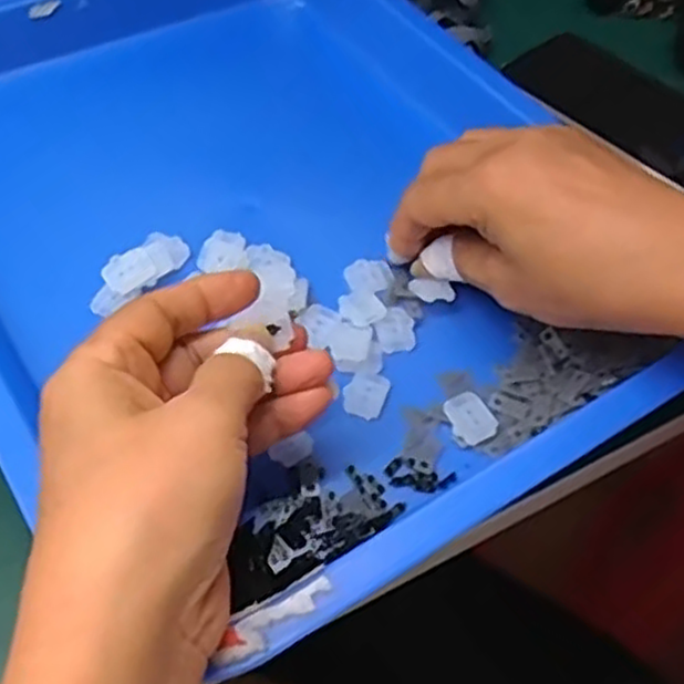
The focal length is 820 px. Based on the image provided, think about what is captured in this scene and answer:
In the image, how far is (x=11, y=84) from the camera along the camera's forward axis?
1.504 ft

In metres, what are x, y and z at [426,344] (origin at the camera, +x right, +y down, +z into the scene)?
(0.037, 0.001, 0.359)

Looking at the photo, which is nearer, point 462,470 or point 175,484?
point 175,484

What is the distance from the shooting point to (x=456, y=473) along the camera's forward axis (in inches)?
12.78

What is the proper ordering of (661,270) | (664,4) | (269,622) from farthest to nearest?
1. (664,4)
2. (661,270)
3. (269,622)

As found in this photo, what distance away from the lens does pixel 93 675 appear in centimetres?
19.1

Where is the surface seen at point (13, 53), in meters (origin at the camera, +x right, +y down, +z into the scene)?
(-0.184, -0.161, 0.456)

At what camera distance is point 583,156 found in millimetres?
309

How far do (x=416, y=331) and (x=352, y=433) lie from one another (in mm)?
59

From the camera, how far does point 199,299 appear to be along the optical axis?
28.6cm

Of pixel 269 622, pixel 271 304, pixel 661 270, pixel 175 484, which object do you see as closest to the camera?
pixel 175 484

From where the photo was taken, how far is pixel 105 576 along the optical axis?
0.652 ft

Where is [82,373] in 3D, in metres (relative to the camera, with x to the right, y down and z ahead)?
(-0.076, 0.009, 0.240)

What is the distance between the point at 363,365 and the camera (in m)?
0.345

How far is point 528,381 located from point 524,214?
0.080 meters

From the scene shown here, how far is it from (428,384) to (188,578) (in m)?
0.161

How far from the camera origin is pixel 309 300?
1.190 feet

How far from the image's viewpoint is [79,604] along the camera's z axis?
196 millimetres

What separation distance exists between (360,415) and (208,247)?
0.104 metres

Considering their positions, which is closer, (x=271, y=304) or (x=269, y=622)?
(x=269, y=622)

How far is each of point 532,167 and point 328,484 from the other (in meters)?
0.142

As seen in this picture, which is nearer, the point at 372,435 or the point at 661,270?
the point at 661,270

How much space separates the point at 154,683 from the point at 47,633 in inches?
1.18
